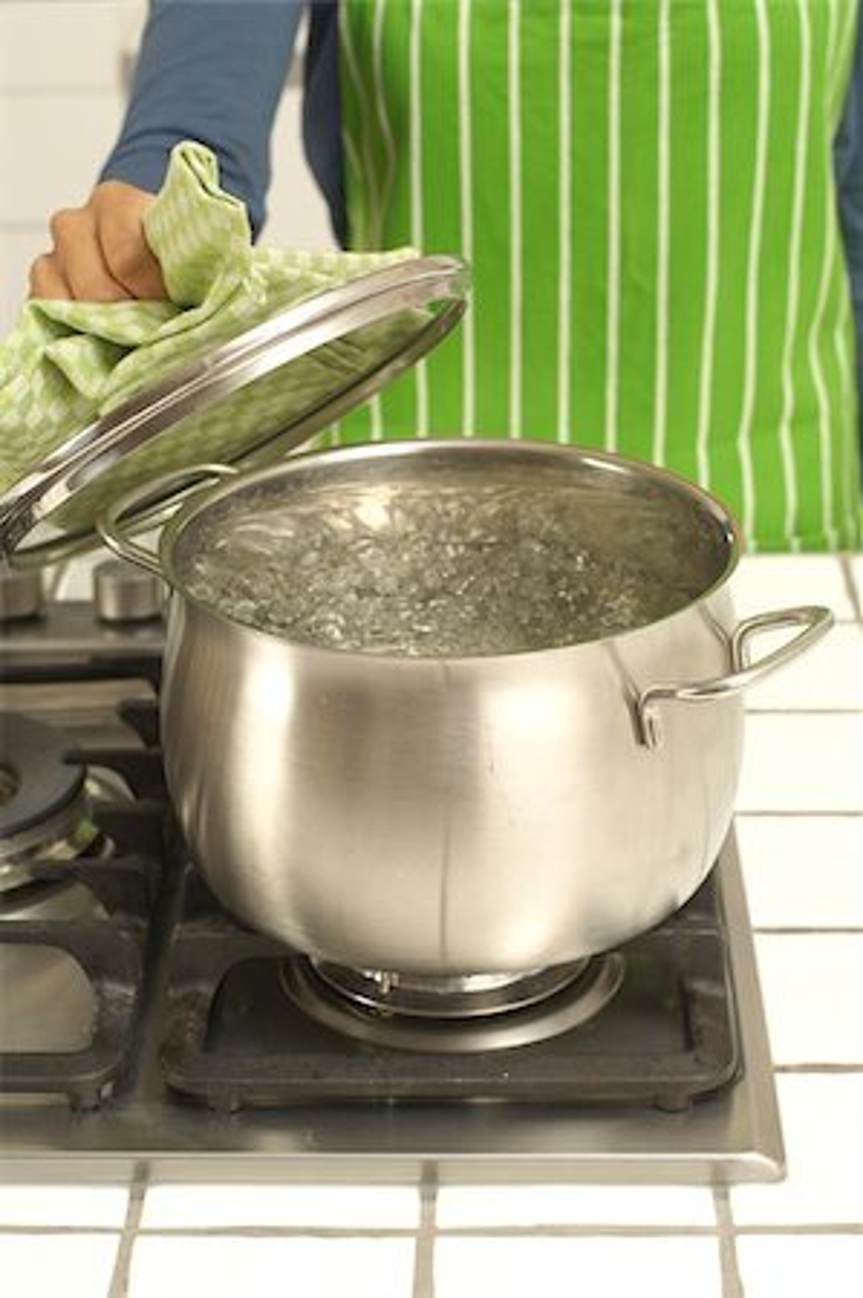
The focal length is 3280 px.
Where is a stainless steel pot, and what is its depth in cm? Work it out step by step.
Pixel: (460, 748)
Edge pixels: (171, 771), (829, 621)
Apparent size = √((829 - 171)² + (771 - 621)²) = 675 px
Physical size ≈ 26.7 cm
Distance = focal length · physical size / apparent size = 3280 · 26.7 / 675 = 129.7 cm
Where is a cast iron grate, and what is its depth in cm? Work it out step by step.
Pixel: (342, 1068)
Edge pixels: (168, 1028), (734, 1034)
Apparent size = √((734 - 168)² + (1034 - 1028)²) = 566 px
Physical size ≈ 23.5 cm
Distance = focal length · physical size / apparent size = 3280 · 23.5 / 566 = 136.2 cm
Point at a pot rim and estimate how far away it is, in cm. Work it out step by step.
Pixel: (425, 451)
Edge pixels: (160, 537), (731, 520)
Apparent size = √((731 - 160)² + (537 - 520)²) = 571 px
Physical size ≈ 25.0 cm
Distance = focal length · physical size / apparent size = 3280 · 25.0 / 571 = 143.6 cm
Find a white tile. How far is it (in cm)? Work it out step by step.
Pixel: (281, 1207)
Edge pixels: (145, 1207), (417, 1207)
Apparent size = 417 - 145 = 272 px
Physical size ≈ 10.8 cm
Distance = focal length · physical size / apparent size = 3280 · 10.8 / 272 = 130.2 cm
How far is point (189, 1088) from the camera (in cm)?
132.8
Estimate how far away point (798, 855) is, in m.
1.53
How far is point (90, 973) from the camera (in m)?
1.39
